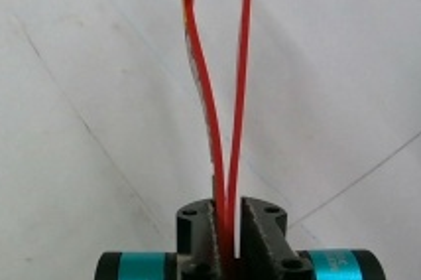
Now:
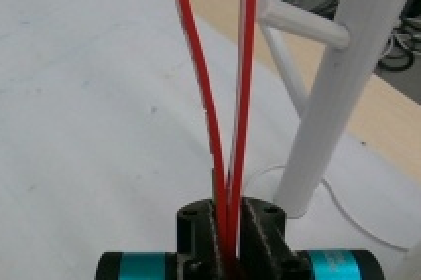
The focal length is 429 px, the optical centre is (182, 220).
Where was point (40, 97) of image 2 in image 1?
out of view
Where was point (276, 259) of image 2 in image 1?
on the gripper
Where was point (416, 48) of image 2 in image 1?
out of view
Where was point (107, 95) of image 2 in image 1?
out of view
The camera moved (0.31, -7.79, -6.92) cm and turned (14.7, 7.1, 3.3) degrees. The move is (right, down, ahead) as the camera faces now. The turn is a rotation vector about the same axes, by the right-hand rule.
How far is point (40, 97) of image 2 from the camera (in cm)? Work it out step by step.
Match in image 1: out of view, so can't triangulate
Depth ≈ 31.6 cm
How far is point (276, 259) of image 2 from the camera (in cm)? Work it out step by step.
Match in image 1: it moves with the camera, so can't triangulate
Depth ≈ 8.2 cm
